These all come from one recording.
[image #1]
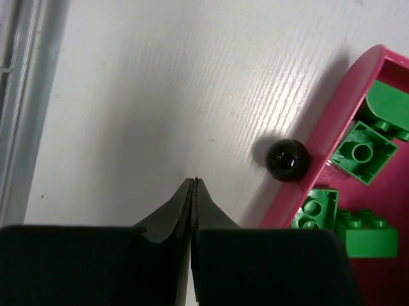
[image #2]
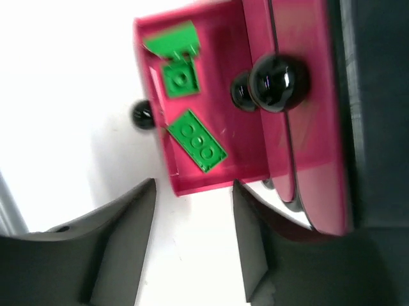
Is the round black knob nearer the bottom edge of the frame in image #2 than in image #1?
No
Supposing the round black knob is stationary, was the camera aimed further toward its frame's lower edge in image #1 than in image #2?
No
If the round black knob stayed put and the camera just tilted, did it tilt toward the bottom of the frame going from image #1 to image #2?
Yes
